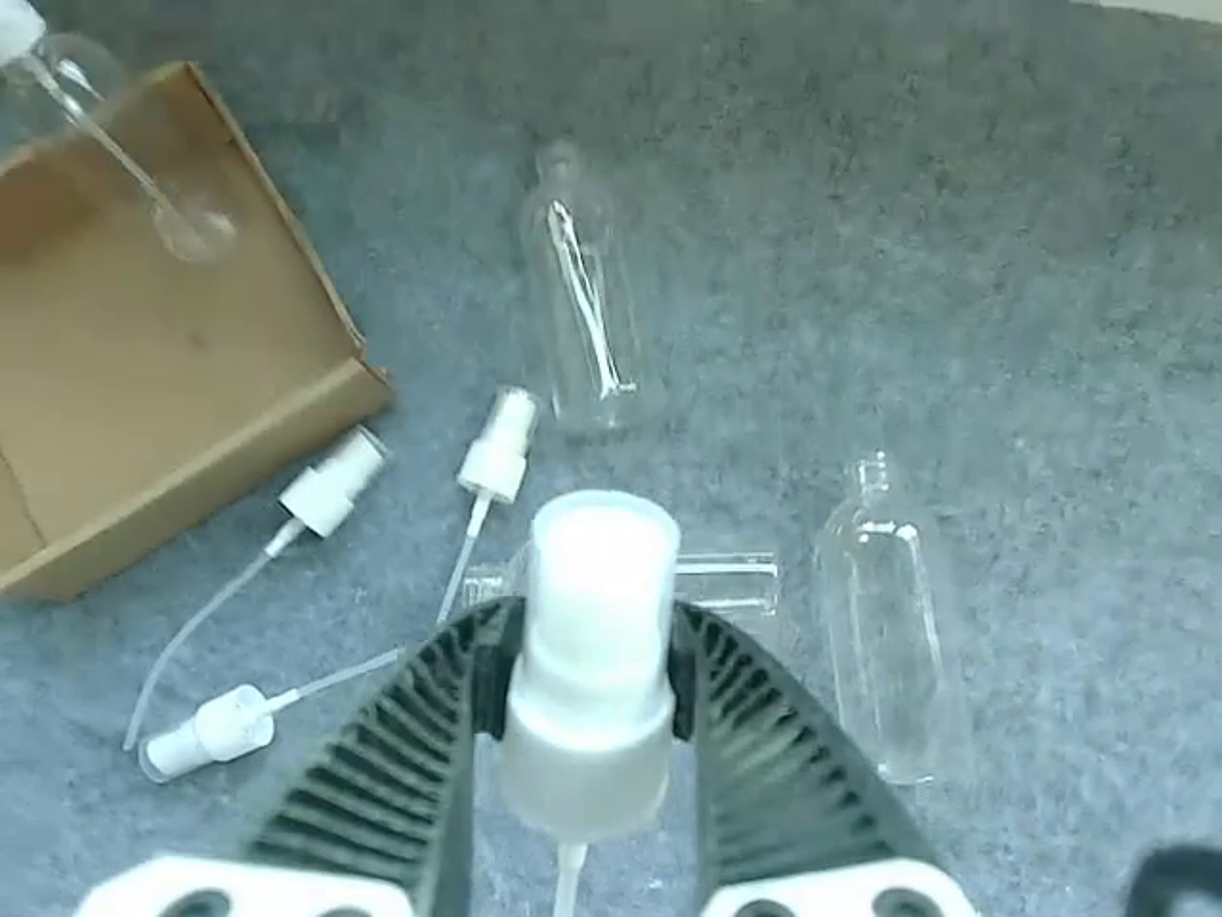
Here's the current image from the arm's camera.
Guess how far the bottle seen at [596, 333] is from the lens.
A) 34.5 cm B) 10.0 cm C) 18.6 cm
A

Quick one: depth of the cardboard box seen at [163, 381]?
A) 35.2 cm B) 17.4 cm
A

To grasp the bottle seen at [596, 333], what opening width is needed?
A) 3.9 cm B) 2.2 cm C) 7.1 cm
A

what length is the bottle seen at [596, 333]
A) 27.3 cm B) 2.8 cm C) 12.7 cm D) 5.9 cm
C

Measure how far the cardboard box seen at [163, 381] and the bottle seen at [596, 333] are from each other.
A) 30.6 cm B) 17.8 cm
B

